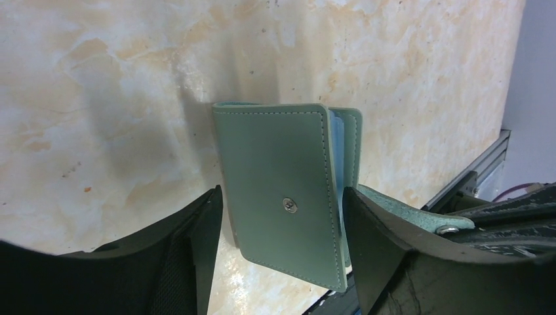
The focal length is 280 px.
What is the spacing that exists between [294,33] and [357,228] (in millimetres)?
133

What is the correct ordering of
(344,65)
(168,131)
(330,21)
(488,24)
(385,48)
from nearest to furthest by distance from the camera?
(168,131)
(330,21)
(344,65)
(385,48)
(488,24)

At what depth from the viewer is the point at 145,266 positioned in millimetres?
64

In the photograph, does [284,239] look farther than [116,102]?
Yes

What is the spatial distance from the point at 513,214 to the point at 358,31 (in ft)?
0.55

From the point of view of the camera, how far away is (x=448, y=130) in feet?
1.31

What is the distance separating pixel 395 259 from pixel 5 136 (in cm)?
14.7

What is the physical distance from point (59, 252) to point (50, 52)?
88mm

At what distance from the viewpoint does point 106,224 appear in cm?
13.9

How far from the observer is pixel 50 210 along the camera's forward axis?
4.86 inches

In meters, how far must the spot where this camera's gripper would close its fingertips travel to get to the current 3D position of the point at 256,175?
0.02

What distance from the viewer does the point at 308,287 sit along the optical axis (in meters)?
0.27

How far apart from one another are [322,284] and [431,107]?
28.3 centimetres

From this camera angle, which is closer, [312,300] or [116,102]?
[116,102]

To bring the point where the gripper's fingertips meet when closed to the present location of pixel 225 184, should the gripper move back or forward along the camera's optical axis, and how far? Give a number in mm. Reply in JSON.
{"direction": "forward", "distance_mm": 30}

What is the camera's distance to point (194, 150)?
0.16m

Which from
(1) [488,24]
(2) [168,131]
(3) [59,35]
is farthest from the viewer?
(1) [488,24]

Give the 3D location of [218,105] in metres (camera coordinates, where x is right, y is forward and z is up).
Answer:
(-0.036, 0.159, 0.029)

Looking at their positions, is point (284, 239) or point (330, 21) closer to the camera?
point (284, 239)

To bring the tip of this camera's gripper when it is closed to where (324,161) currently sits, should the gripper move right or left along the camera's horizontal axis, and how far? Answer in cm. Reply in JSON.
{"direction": "right", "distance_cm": 1.9}

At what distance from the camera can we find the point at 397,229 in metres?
0.09

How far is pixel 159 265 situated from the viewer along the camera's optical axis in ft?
0.23

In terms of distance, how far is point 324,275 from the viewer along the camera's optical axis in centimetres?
15.0

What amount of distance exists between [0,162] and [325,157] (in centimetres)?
13.0

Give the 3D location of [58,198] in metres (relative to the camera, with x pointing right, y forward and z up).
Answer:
(-0.099, 0.124, -0.018)

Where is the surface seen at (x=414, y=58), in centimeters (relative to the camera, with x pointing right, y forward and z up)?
(13.8, 29.4, 10.4)

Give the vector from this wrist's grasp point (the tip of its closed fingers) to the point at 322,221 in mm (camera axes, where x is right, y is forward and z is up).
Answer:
(19, -11, -12)
